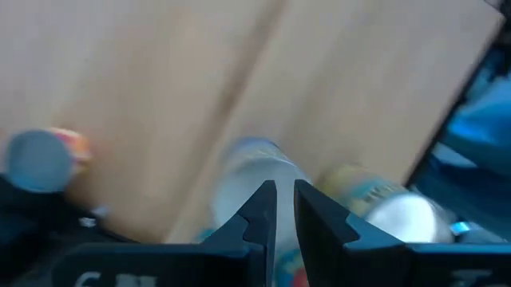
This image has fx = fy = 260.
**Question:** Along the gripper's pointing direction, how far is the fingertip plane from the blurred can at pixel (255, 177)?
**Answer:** About 4.9 centimeters.

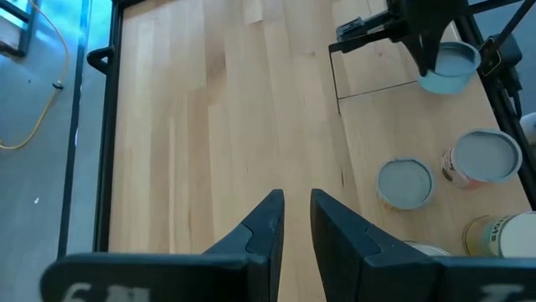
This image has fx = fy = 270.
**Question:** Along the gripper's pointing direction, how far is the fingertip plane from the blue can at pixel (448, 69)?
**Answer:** About 26.5 centimeters.

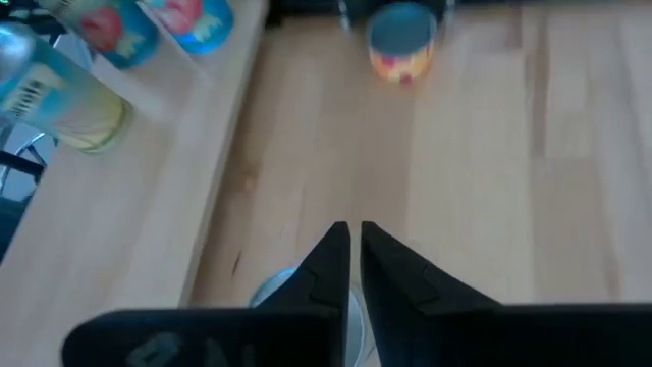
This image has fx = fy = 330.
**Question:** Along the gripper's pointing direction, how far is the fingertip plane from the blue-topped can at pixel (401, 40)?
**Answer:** About 24.2 centimeters.

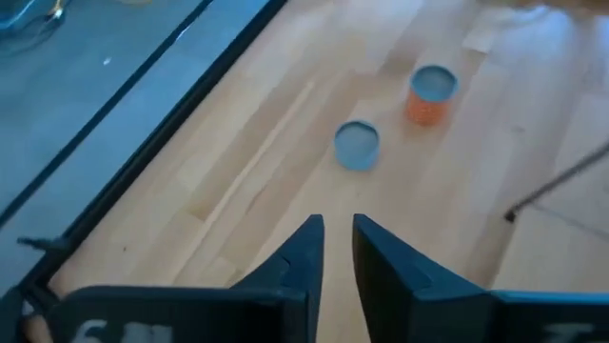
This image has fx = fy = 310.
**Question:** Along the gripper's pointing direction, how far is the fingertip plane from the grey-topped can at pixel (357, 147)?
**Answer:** About 32.8 centimeters.

